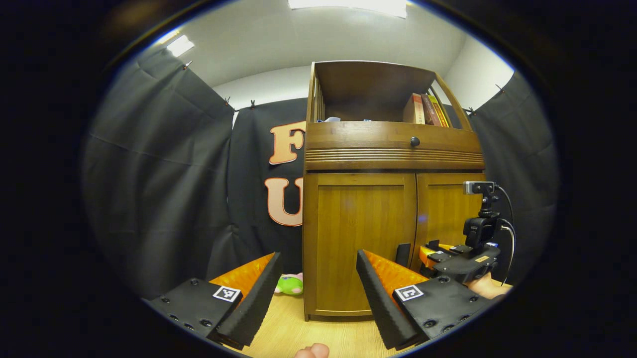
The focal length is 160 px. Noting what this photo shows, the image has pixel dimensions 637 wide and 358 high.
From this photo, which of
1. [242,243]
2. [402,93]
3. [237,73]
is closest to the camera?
[402,93]

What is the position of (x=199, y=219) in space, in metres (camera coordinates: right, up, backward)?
(-0.594, -0.218, -0.621)

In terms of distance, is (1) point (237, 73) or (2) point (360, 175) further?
(1) point (237, 73)

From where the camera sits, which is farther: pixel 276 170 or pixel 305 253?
pixel 276 170

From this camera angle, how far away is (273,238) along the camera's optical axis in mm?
922

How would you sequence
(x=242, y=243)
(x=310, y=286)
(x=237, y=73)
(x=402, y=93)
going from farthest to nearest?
(x=237, y=73)
(x=242, y=243)
(x=402, y=93)
(x=310, y=286)

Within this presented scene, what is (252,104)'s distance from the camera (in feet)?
3.71

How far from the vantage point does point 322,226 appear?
36.5 cm

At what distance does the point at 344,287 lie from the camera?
33.2cm

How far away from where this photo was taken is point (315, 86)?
0.56 meters

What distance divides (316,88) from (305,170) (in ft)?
1.55

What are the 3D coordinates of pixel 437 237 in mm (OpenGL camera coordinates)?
(327, -172, -315)

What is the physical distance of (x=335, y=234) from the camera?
0.36 metres

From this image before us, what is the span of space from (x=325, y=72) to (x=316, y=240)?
81.1cm

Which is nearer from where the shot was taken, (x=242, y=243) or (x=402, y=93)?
(x=402, y=93)

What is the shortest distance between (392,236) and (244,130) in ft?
3.78

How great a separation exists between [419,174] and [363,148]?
0.549 feet

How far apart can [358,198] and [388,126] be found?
0.24 metres

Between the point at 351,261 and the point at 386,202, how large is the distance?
7.36 inches

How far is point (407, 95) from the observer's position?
26.40 inches

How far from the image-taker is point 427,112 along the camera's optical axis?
0.51m

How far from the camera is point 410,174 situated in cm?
35.4

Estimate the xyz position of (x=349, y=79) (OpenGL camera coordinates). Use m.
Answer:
(0.162, 0.590, -0.642)
